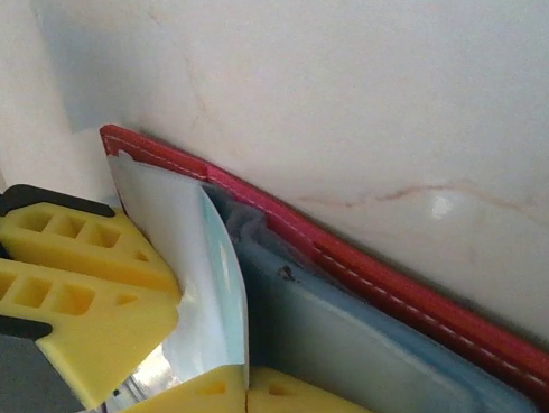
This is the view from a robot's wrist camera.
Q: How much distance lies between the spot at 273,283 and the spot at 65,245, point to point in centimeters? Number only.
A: 8.4
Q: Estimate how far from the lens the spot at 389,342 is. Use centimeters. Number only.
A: 7.0
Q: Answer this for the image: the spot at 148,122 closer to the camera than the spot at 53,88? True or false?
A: True
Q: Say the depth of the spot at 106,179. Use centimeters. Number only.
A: 19.3
